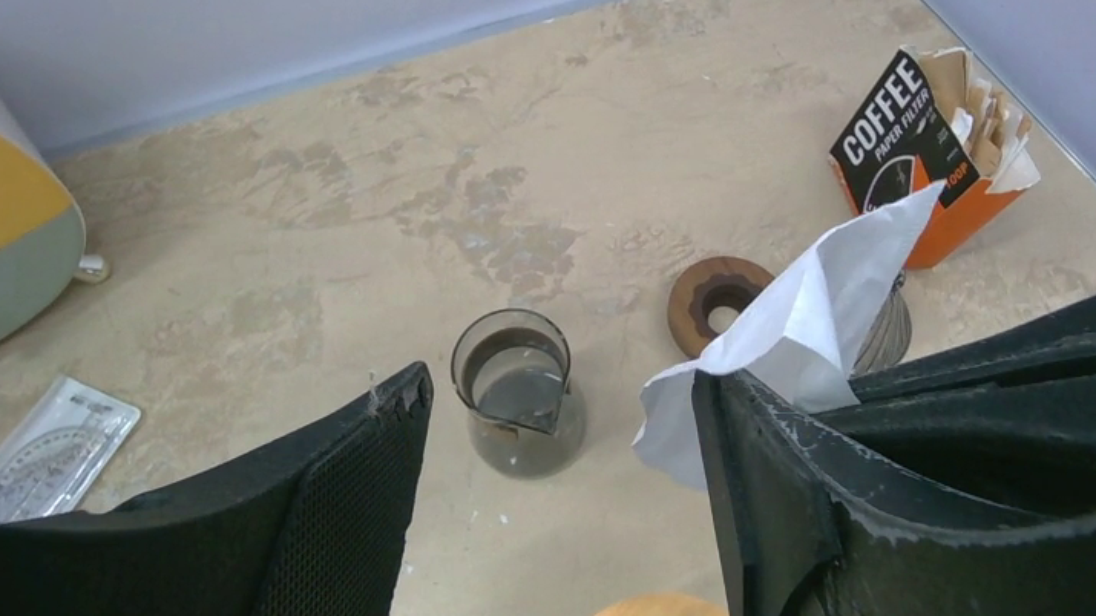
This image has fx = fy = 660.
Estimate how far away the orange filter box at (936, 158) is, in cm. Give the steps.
Actual span ≈ 14.3 cm
Edges: (872, 91), (992, 218)
Apparent span = √((992 - 872)² + (218 - 91)²) = 175 px
Depth = focal length · actual span / apparent span = 660 · 14.3 / 175 = 53.9 cm
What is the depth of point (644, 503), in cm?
48.2
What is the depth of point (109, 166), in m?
0.61
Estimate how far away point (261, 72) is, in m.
0.66
